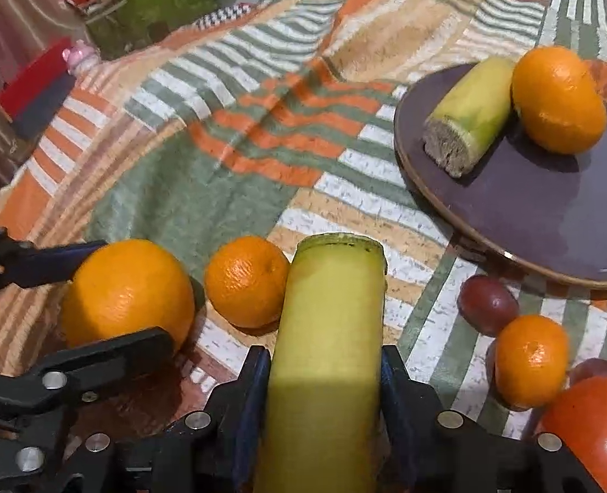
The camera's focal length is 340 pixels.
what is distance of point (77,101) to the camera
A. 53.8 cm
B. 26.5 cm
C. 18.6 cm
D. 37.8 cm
B

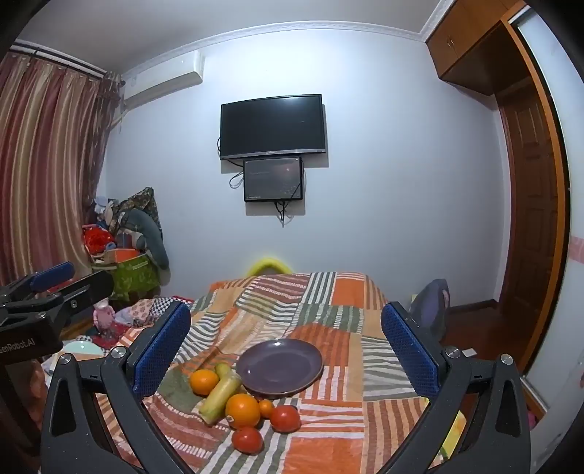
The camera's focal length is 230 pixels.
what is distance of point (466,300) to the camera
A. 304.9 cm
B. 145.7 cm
B

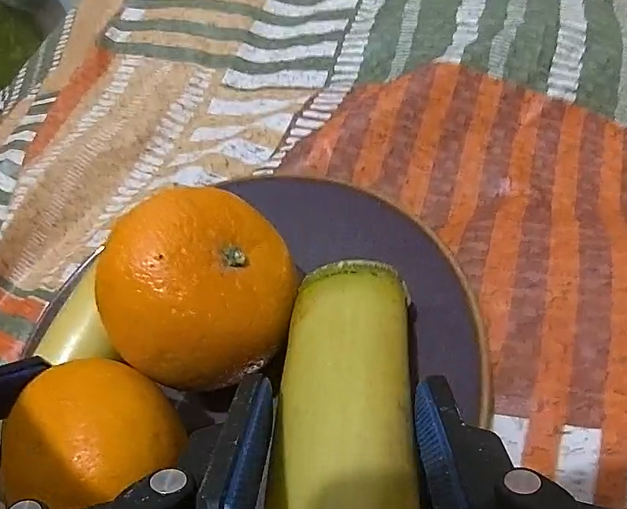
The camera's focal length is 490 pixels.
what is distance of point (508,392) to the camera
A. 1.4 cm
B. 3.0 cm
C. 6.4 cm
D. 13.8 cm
D

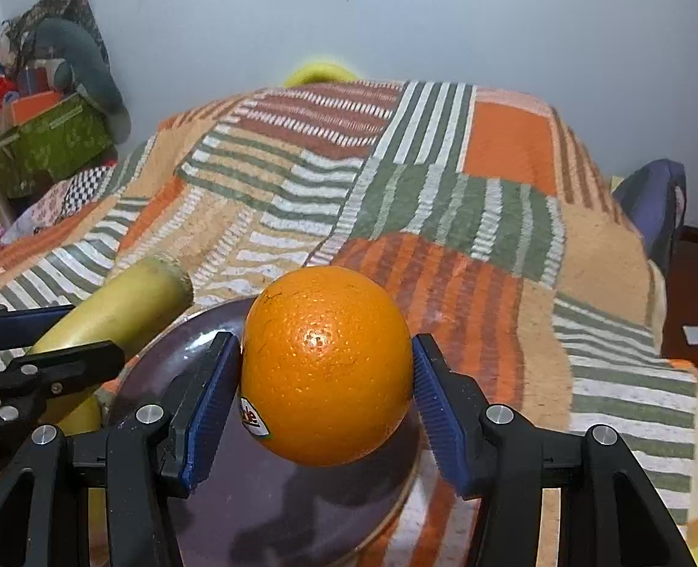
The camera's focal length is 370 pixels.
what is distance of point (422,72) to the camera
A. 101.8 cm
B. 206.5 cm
A

